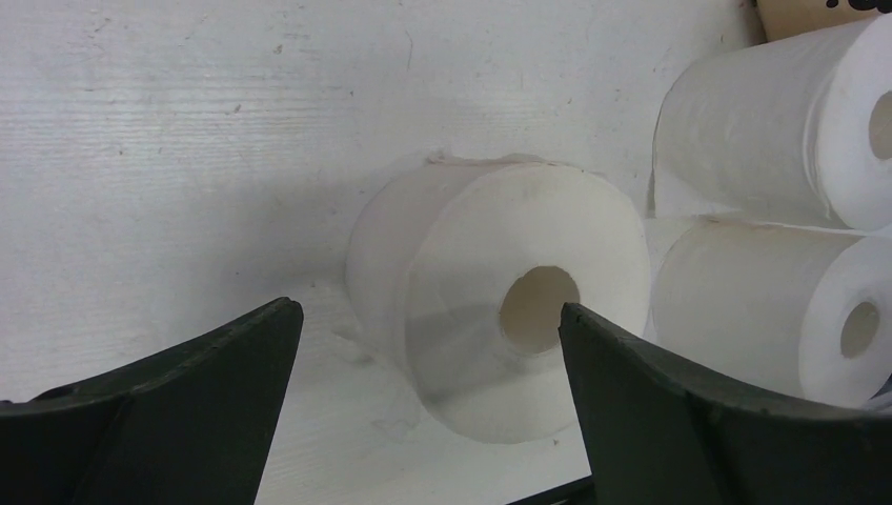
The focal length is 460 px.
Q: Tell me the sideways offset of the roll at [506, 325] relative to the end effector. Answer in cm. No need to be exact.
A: right 3 cm
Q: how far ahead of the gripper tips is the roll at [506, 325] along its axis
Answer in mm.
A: 7 mm
